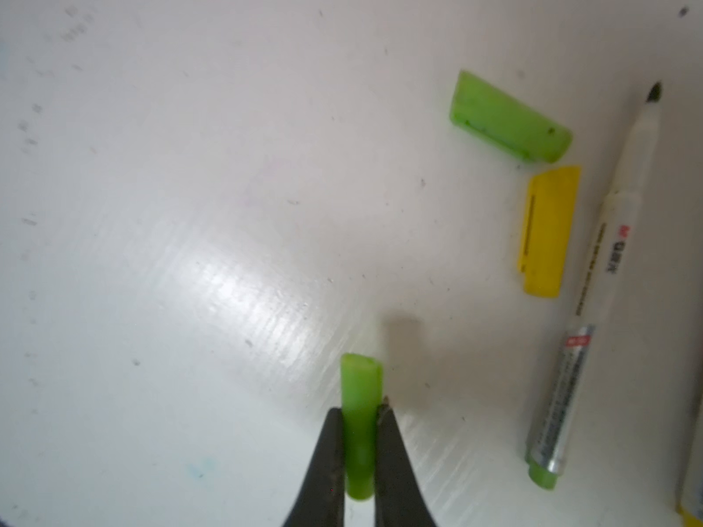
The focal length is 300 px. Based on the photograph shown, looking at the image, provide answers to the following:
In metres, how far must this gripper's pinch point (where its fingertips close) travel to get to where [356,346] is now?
0.027

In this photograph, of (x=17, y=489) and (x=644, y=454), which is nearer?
(x=644, y=454)

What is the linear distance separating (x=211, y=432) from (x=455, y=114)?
14.8 cm

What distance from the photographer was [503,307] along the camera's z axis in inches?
4.33

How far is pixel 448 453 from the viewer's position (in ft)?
0.389

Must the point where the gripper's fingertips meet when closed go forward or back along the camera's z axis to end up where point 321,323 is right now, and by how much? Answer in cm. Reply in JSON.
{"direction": "forward", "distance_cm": 2.0}

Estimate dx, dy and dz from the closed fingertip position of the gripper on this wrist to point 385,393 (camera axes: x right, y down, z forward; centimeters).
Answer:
(1.3, 0.0, 2.2)

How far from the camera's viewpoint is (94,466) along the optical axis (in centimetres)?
13.1

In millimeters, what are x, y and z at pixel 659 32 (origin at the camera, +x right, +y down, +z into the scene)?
(104, -73, 95)

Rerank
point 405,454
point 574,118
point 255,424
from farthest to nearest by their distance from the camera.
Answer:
point 255,424
point 574,118
point 405,454

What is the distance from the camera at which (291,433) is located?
12.2 cm

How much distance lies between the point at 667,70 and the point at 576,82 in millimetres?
30

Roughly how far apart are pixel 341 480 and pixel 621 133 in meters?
0.136

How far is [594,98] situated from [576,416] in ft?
0.357

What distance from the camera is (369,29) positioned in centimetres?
10.2

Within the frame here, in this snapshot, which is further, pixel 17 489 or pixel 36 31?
pixel 17 489

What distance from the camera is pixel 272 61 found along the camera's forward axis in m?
0.105

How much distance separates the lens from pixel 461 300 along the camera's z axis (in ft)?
0.363

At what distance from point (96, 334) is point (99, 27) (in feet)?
0.363

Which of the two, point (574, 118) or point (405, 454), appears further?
point (574, 118)

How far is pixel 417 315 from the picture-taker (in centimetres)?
11.3

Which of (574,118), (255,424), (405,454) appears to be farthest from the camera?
(255,424)

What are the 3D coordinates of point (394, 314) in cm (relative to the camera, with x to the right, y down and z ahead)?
(1.7, 1.8, 11.3)

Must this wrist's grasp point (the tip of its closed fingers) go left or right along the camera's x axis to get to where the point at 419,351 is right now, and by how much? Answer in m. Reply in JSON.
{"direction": "right", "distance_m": 0.025}

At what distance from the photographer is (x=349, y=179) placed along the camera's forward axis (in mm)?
108

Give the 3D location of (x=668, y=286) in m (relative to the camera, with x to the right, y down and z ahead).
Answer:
(0.114, 0.008, 0.104)

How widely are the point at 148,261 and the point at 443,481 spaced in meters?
0.143
